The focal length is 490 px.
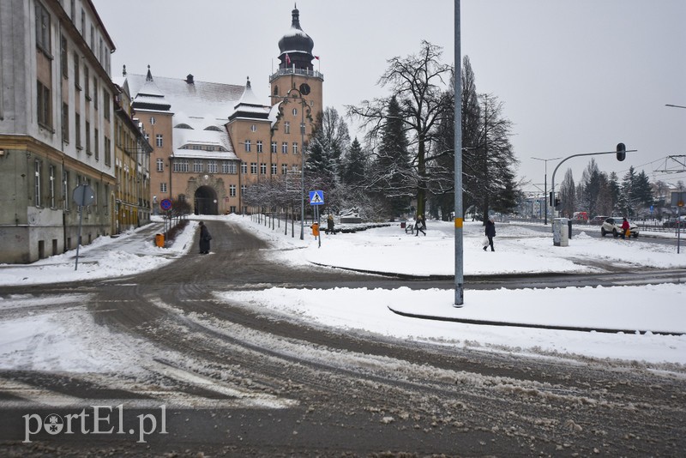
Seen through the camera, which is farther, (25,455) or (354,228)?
(354,228)

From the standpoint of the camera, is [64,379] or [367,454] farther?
[64,379]

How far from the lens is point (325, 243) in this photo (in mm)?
30922

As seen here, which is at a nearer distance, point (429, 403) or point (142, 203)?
point (429, 403)

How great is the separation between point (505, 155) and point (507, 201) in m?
15.6

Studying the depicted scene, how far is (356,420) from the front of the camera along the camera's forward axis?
440 centimetres

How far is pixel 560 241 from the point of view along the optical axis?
28.3 meters

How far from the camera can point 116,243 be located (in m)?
30.3

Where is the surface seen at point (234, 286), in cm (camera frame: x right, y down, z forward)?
(-318, 167, 1443)

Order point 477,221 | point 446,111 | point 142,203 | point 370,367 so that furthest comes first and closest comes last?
point 477,221 → point 142,203 → point 446,111 → point 370,367

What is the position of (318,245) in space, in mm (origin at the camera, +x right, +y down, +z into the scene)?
(-1438, 984, 28969)

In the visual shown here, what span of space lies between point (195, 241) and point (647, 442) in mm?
34557

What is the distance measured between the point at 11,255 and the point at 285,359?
17113mm

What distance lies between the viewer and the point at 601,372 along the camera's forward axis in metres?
5.84

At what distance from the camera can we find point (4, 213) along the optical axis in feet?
61.2

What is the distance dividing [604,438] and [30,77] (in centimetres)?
2277

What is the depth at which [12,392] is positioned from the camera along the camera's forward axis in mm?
5043

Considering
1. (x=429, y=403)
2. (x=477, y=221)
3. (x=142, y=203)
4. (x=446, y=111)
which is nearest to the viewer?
(x=429, y=403)

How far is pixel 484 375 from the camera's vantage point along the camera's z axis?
5.72 m

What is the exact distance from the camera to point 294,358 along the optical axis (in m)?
6.43

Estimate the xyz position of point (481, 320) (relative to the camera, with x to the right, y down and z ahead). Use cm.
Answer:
(240, 158, 854)

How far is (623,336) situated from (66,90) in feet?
87.2

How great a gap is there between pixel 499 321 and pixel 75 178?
81.8 feet
